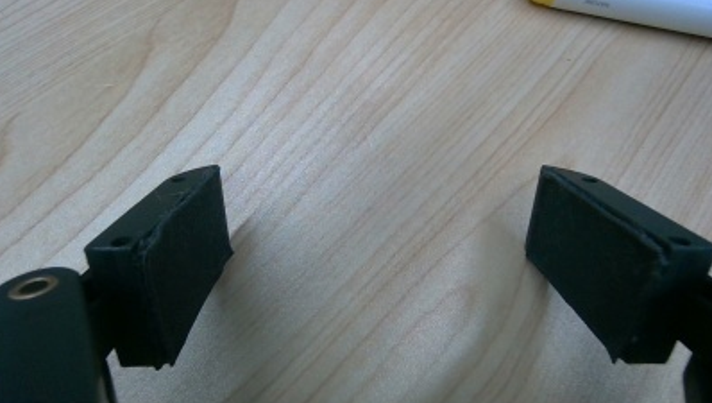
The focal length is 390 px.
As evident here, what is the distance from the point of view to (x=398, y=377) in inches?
3.51

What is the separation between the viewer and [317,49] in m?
0.129

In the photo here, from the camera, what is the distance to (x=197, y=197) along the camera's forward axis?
71 millimetres

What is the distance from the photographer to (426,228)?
104 millimetres

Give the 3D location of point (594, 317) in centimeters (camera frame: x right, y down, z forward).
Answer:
(4.2, 2.0, 6.7)

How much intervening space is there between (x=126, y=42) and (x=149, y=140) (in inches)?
1.65

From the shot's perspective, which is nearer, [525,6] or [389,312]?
[389,312]

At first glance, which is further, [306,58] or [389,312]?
[306,58]

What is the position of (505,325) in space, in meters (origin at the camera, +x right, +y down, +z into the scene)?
(0.036, 0.030, 0.094)

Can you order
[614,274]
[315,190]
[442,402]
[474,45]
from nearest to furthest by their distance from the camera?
[614,274] < [442,402] < [315,190] < [474,45]

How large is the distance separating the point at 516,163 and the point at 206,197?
0.278ft

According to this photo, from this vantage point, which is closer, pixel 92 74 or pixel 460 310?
pixel 460 310

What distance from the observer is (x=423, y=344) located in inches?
3.63

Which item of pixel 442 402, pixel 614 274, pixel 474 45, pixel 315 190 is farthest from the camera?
pixel 474 45

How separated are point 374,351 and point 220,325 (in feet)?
0.123

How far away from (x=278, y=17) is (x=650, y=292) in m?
0.131

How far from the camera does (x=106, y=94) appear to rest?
0.395 feet

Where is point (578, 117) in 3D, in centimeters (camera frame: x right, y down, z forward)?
(6.9, -2.6, 12.0)

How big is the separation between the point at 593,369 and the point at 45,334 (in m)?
0.105

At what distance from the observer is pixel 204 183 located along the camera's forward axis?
74mm

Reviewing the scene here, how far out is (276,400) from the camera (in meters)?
0.087

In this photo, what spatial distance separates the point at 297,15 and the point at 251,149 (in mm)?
56

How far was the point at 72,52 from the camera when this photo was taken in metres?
0.127
